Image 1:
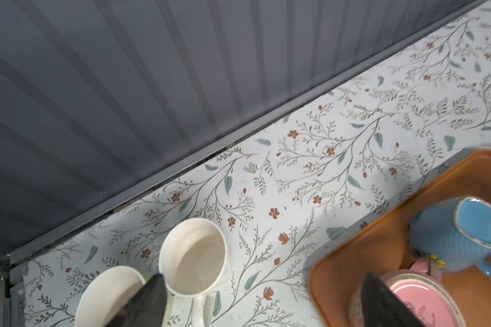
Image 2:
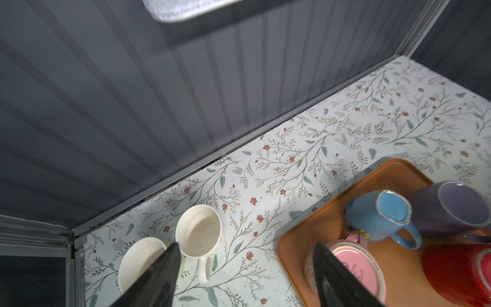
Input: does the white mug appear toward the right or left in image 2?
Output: left
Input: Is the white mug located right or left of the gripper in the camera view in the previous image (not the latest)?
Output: left
